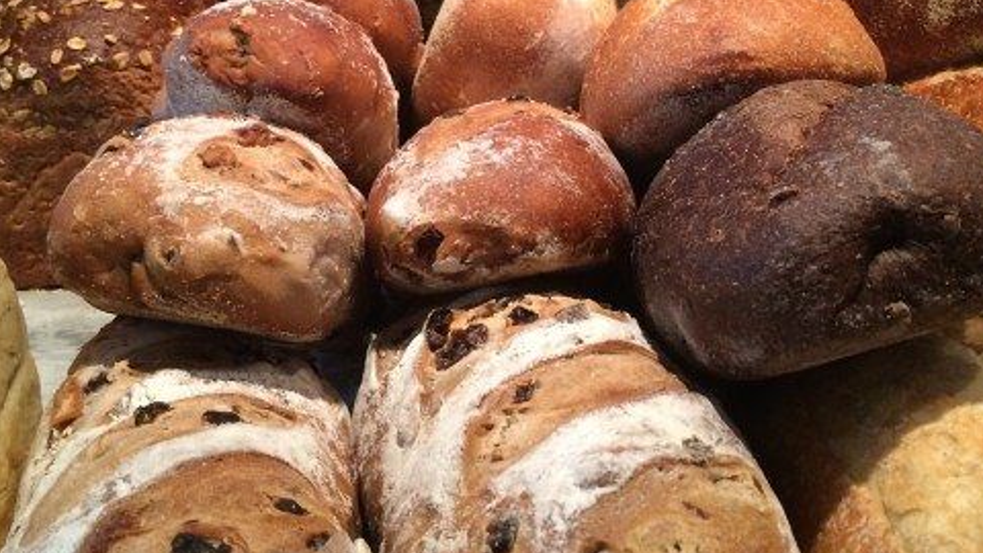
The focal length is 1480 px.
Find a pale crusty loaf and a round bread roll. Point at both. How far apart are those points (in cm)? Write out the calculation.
Pale crusty loaf: at (214, 230), depth ≈ 55.7 cm
Round bread roll: at (830, 230), depth ≈ 51.2 cm
Gap in the image plane ≈ 22.2 cm
Depth gap = 55.7 - 51.2 = 4.5 cm
Distance = √(gap in the image plane² + depth gap²) = √(22.2² + 4.5²) = 22.7 cm
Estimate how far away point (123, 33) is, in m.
0.710
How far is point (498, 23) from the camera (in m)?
0.669
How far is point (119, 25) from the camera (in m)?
0.713
